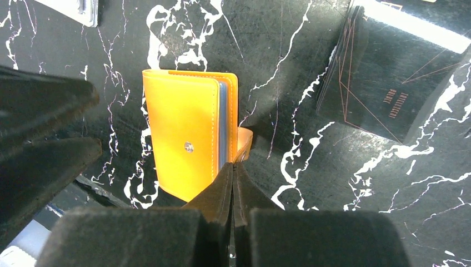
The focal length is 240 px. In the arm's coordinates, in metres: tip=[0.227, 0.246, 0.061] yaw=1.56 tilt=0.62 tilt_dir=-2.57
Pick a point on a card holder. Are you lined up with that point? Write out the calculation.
Card holder: pixel (182, 93)
Going straight down, the gripper lands at: (253, 141)
Error right in the picture ~ -0.044 m
Error up in the picture ~ 0.040 m
Picture right, in the arm's axes = (cos(yaw), sin(yaw)) = (cos(1.56), sin(1.56)) = (0.011, 1.000)
Picture up, in the arm's axes = (-sin(yaw), cos(yaw)) = (-1.000, 0.011)
Move = error right * picture right + error up * picture up = -0.044 * (0.011, 1.000) + 0.040 * (-1.000, 0.011) = (-0.040, -0.044) m
Target = tip + move = (0.227, 0.246) + (-0.040, -0.044) = (0.187, 0.202) m
Distance to move = sqrt((-0.040)**2 + (-0.044)**2) = 0.059 m
Lined up (within 0.02 m)? 0.059 >= 0.02, so no
